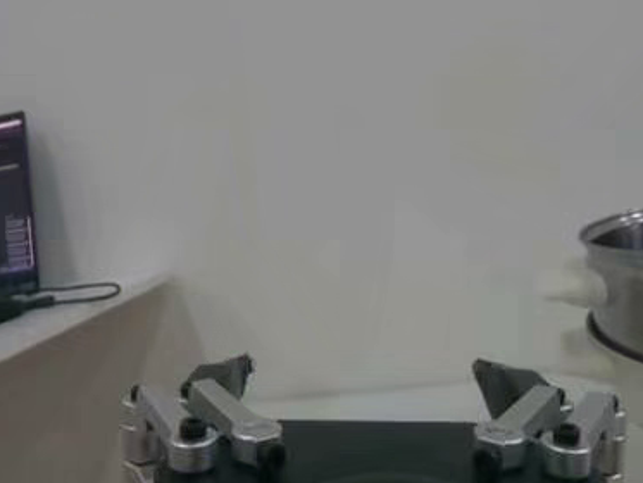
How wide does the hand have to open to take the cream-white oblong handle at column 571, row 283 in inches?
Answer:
approx. 1.9 in
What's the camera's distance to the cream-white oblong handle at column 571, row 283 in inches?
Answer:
approx. 16.5 in
